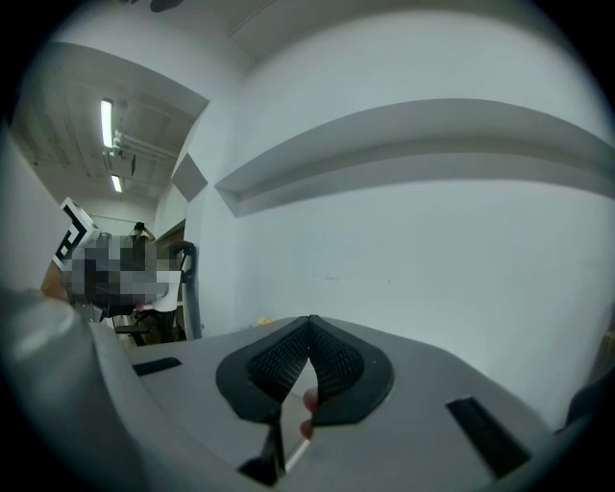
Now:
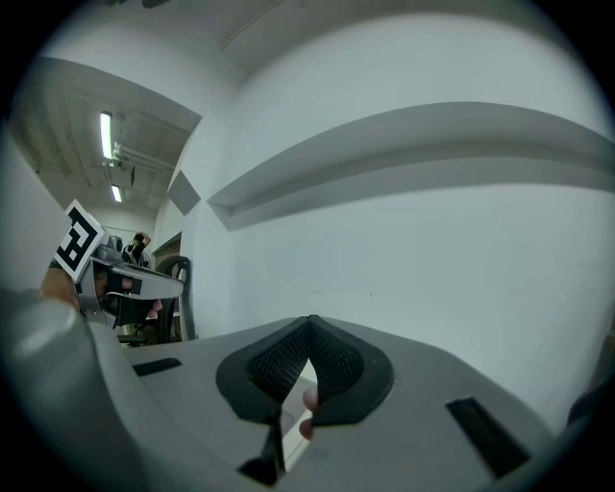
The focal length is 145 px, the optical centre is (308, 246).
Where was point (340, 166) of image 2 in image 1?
[356, 152]
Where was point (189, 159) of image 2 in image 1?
[196, 142]
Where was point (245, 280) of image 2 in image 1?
[253, 266]
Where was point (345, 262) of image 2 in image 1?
[361, 247]
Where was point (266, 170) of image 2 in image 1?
[280, 153]
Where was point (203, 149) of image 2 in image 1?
[210, 133]
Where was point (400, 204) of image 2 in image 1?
[416, 191]
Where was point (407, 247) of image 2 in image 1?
[423, 233]
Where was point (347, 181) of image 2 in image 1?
[363, 167]
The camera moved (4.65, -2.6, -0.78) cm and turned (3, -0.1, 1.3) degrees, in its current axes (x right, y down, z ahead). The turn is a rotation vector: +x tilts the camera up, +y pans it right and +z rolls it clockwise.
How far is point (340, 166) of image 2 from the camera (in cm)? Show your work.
Match in image 1: (356, 152)
Lens distortion: too large to triangulate
Estimated depth ≈ 45.5 cm
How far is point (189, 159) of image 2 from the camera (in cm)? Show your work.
Match in image 1: (196, 142)
Lens distortion: too large to triangulate
Estimated depth ≈ 57.4 cm
